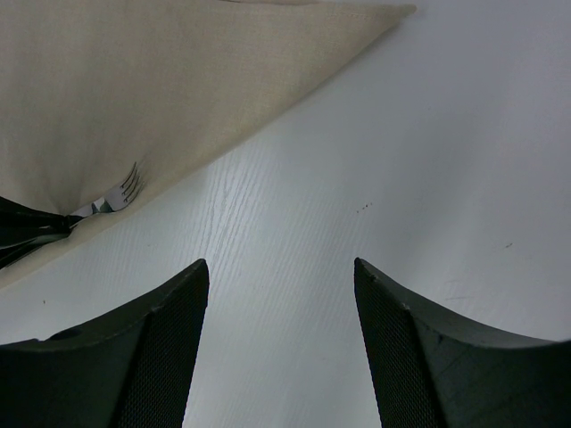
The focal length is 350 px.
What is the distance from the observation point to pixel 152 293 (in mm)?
105

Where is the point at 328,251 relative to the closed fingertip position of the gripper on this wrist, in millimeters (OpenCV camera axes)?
(39, 9, 139)

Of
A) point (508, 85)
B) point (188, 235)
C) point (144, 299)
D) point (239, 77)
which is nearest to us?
point (144, 299)

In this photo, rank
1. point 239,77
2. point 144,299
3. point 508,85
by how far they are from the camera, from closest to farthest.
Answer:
point 144,299
point 508,85
point 239,77

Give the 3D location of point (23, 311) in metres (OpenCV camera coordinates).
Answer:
(-0.282, 0.105, 0.374)

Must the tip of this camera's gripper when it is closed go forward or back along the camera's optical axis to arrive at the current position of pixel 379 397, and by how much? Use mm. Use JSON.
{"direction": "back", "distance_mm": 37}

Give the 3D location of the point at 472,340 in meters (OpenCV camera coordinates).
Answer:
(0.036, 0.024, 0.066)

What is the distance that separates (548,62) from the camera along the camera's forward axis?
9.33 inches

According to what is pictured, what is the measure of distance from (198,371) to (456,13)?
36.7 cm

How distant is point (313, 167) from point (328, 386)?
190mm

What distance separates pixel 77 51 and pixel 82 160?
0.100m

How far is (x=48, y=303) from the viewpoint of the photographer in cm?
36.5

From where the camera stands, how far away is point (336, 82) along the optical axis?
0.885ft

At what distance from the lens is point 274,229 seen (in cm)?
29.7

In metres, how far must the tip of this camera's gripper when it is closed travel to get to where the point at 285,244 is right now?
0.147

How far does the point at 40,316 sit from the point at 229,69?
12.78 inches

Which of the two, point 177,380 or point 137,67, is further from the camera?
point 137,67

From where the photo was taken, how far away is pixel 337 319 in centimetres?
29.3

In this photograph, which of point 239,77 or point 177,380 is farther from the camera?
point 239,77

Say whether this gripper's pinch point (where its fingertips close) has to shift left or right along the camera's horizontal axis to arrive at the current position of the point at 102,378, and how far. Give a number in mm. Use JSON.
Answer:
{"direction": "left", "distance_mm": 31}

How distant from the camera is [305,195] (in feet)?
0.941

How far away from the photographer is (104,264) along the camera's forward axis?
1.121 feet

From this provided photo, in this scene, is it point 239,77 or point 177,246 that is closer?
point 239,77

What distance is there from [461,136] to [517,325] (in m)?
0.148

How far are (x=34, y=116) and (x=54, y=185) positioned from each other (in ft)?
0.232

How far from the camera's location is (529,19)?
236 millimetres

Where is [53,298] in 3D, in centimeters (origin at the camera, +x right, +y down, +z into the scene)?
(-24.2, 8.7, 36.3)
